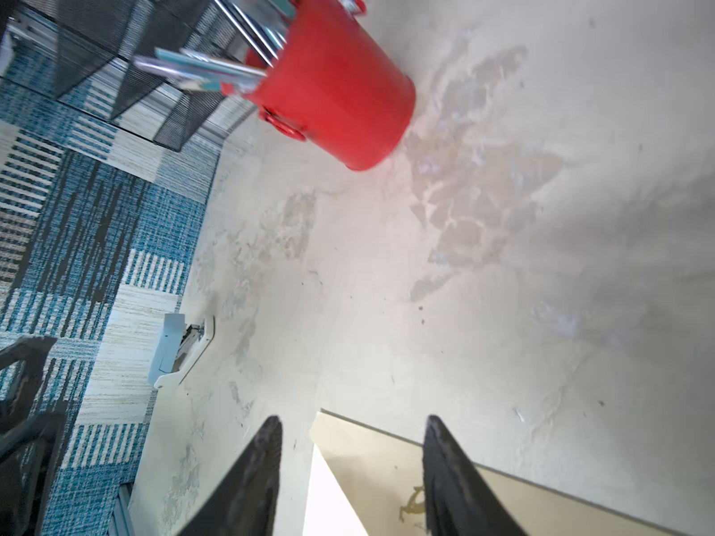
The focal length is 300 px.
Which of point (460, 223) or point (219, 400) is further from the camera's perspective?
point (219, 400)

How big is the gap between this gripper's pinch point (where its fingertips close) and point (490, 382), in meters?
0.103

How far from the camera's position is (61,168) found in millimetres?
560

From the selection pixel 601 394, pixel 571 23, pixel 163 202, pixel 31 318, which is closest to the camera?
pixel 601 394

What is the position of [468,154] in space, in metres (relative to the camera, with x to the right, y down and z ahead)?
(0.078, -0.075, 0.214)

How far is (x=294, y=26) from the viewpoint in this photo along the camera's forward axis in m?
0.186

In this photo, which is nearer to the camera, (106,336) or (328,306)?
(328,306)

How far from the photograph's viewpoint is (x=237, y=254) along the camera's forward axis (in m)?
0.468

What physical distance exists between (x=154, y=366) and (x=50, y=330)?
271 millimetres

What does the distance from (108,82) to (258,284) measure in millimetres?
562

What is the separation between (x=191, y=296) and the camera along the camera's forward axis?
0.586 meters

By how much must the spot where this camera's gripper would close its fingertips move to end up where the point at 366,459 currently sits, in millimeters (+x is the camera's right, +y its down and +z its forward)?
(7, 75, 115)

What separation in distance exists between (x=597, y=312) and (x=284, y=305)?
0.895ft

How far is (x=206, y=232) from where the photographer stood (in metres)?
0.622

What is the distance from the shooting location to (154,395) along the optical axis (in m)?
0.655

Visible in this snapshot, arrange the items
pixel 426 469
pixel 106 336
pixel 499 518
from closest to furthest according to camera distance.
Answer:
pixel 499 518, pixel 426 469, pixel 106 336

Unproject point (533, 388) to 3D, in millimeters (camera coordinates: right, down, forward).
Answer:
(88, 56, 153)

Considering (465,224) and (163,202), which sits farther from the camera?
(163,202)

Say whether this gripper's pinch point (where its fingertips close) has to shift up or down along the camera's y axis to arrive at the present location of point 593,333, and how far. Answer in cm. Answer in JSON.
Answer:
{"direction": "up", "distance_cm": 2.2}

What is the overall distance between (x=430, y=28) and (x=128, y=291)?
69.9 centimetres

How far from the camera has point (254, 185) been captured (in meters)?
0.491

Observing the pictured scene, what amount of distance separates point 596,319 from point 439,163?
0.455 feet

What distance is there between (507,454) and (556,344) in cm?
5.7

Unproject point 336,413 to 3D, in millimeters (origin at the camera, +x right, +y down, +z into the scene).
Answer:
(-17, 108, 241)

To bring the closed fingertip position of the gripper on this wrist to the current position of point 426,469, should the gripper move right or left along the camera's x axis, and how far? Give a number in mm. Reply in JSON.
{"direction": "right", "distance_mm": 22}

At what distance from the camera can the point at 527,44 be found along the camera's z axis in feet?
0.665

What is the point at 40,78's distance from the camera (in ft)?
1.779
